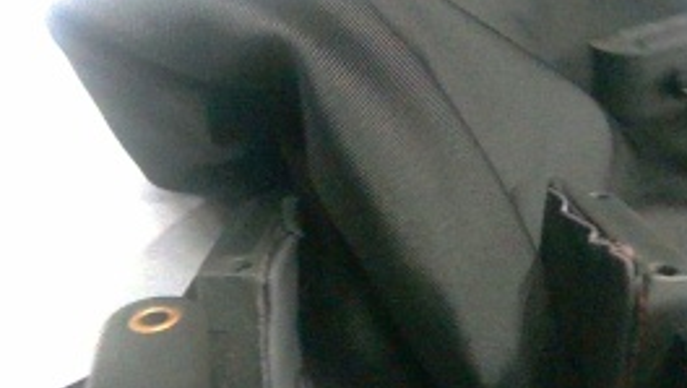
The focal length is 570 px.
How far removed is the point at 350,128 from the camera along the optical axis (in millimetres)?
81

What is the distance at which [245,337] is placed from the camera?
7.4 cm

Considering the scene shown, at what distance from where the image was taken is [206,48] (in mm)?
83

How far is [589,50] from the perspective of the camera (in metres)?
0.147

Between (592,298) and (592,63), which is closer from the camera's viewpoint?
(592,298)

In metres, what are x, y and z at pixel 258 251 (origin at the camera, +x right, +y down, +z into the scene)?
(-0.012, 0.008, 0.079)

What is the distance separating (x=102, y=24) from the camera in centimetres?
8.4

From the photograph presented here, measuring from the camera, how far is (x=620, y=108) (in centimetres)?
14.5

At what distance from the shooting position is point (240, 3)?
0.083m

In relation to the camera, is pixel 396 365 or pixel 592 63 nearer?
pixel 396 365

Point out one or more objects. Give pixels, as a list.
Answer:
- garment (409, 154)

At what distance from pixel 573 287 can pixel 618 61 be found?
0.075m

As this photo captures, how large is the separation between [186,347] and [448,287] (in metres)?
0.036

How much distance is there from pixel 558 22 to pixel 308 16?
0.089 meters

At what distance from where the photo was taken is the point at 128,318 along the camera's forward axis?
2.71 inches

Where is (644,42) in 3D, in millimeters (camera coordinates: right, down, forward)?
(72, -36, 131)

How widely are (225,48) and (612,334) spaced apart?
0.220 feet
